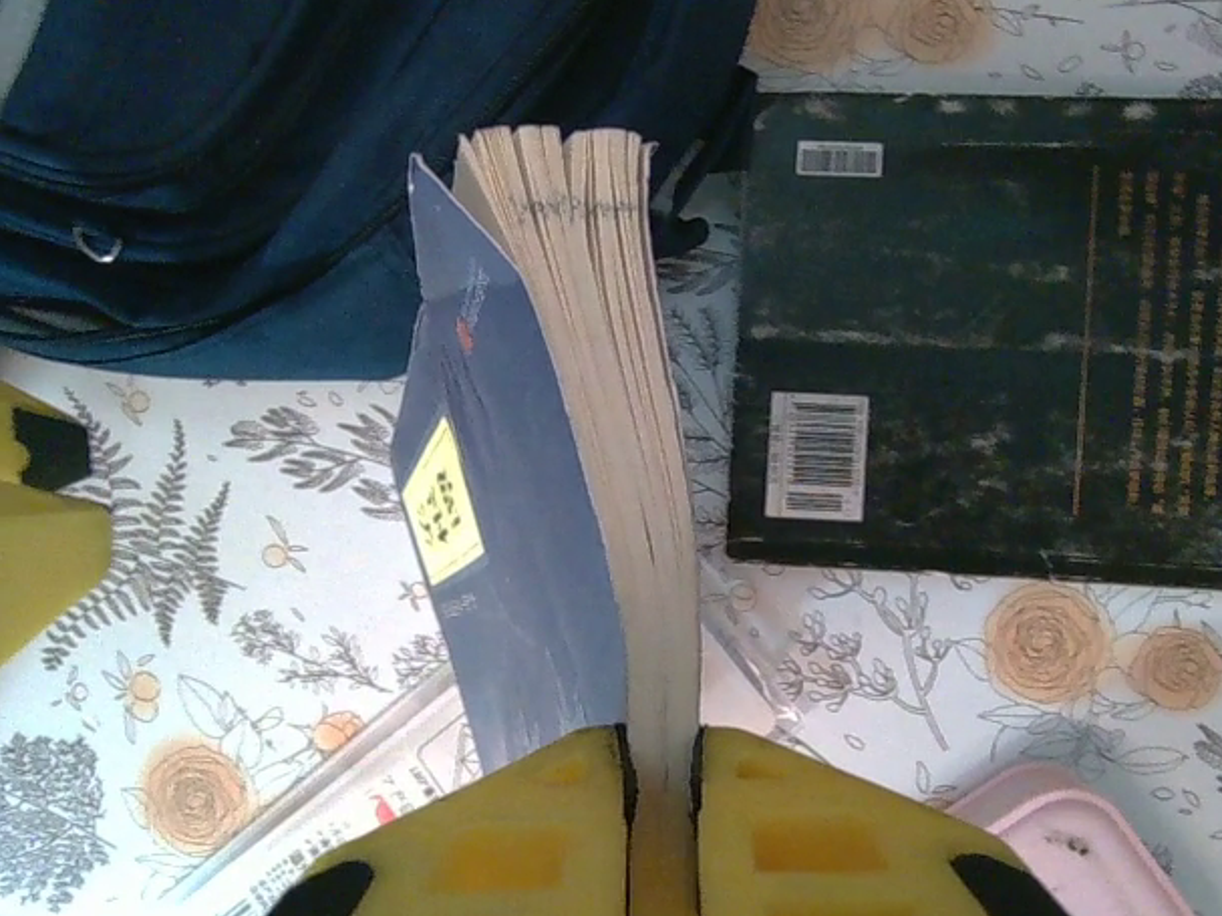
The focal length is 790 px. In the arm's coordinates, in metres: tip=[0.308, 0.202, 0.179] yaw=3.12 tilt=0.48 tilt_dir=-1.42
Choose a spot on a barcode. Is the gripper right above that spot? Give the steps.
Barcode: pixel (818, 458)
Spot straight below the gripper: (658, 770)
Offset right in the picture ≈ 0.038 m
Offset up in the picture ≈ 0.044 m
Picture right, in the arm's axes = (cos(yaw), sin(yaw)) = (cos(3.12), sin(3.12)) = (-1.000, 0.022)
Picture up, in the arm's axes = (-sin(yaw), cos(yaw)) = (-0.022, -1.000)
Move = offset right × picture right + offset up × picture up = 0.038 × (-1.000, 0.022) + 0.044 × (-0.022, -1.000) = (-0.039, -0.043) m
New position = tip + move = (0.308, 0.202) + (-0.039, -0.043) = (0.269, 0.159) m
Length of the move = √((-0.039)² + (-0.043)²) = 0.058 m
Lined up (within 0.02 m)? 0.058 ≥ 0.02, so no
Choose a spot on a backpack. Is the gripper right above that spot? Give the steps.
Backpack: pixel (302, 151)
Spot straight below the gripper: (658, 770)
Offset right in the picture ≈ -0.098 m
Offset up in the picture ≈ 0.124 m
Picture right, in the arm's axes = (cos(yaw), sin(yaw)) = (cos(3.12), sin(3.12)) = (-1.000, 0.022)
Picture up, in the arm's axes = (-sin(yaw), cos(yaw)) = (-0.022, -1.000)
Move = offset right × picture right + offset up × picture up = -0.098 × (-1.000, 0.022) + 0.124 × (-0.022, -1.000) = (0.095, -0.126) m
New position = tip + move = (0.308, 0.202) + (0.095, -0.126) = (0.403, 0.076) m
Length of the move = √(0.095² + (-0.126)²) = 0.158 m
Lined up (within 0.02 m)? 0.158 ≥ 0.02, so no
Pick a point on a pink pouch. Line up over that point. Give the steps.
Pink pouch: pixel (1096, 856)
Spot straight below the gripper: (658, 770)
Offset right in the picture ≈ 0.113 m
Offset up in the picture ≈ -0.071 m
Picture right, in the arm's axes = (cos(yaw), sin(yaw)) = (cos(3.12), sin(3.12)) = (-1.000, 0.022)
Picture up, in the arm's axes = (-sin(yaw), cos(yaw)) = (-0.022, -1.000)
Move = offset right × picture right + offset up × picture up = 0.113 × (-1.000, 0.022) + (-0.071) × (-0.022, -1.000) = (-0.111, 0.073) m
New position = tip + move = (0.308, 0.202) + (-0.111, 0.073) = (0.197, 0.275) m
Length of the move = √((-0.111)² + 0.073²) = 0.133 m
Already lined up (within 0.02 m)? 0.133 ≥ 0.02, so no
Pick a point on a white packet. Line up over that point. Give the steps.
White packet: pixel (351, 784)
Spot straight below the gripper: (658, 770)
Offset right in the picture ≈ -0.117 m
Offset up in the picture ≈ -0.063 m
Picture right, in the arm's axes = (cos(yaw), sin(yaw)) = (cos(3.12), sin(3.12)) = (-1.000, 0.022)
Picture up, in the arm's axes = (-sin(yaw), cos(yaw)) = (-0.022, -1.000)
Move = offset right × picture right + offset up × picture up = -0.117 × (-1.000, 0.022) + (-0.063) × (-0.022, -1.000) = (0.118, 0.060) m
New position = tip + move = (0.308, 0.202) + (0.118, 0.060) = (0.426, 0.262) m
Length of the move = √(0.118² + 0.060²) = 0.132 m
Already lined up (within 0.02 m)? 0.132 ≥ 0.02, so no
